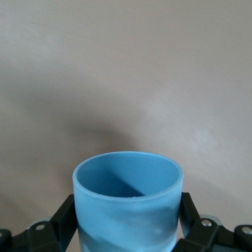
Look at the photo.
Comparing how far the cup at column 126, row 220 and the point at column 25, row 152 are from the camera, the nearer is the cup at column 126, row 220.
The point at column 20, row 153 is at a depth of 29.4 centimeters.
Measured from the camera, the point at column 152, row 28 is 27.3 centimeters away.
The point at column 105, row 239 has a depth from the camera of 12.5 centimeters.
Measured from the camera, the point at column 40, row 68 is 28.9 centimeters away.
